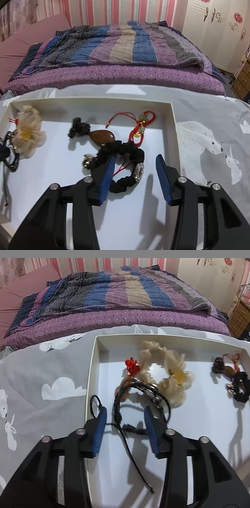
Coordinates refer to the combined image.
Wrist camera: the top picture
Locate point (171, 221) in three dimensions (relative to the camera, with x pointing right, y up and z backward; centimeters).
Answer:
(5.0, -11.1, -9.4)

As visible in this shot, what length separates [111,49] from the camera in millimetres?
785

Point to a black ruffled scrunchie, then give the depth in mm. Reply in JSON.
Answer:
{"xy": [122, 151], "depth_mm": 133}

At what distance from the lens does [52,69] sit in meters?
0.768

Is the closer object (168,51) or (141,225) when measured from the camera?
(141,225)

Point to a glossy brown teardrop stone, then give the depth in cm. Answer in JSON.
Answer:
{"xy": [100, 137], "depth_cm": 15.0}

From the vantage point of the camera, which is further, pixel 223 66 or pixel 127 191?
pixel 223 66

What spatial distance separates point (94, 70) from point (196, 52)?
0.863 metres

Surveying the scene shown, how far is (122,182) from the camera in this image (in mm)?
117

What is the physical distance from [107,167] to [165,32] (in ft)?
5.928

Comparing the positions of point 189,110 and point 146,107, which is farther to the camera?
point 189,110

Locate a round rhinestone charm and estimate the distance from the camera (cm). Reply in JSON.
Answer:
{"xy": [139, 171], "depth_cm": 12.3}

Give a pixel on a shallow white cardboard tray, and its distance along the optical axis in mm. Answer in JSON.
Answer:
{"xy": [172, 123], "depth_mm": 139}

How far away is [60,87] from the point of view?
0.780 m

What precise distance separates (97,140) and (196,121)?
15.8 centimetres

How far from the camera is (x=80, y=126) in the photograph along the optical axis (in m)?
0.150

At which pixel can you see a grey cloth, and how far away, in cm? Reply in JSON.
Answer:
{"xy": [220, 153], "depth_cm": 13.8}

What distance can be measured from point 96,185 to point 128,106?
0.115 metres

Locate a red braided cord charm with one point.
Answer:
(141, 125)

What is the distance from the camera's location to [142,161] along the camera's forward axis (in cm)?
13.0

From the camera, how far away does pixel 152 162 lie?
14.3 cm

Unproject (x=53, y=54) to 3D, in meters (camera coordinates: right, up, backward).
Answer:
(-0.722, 0.690, -0.860)

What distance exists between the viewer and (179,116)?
0.586ft
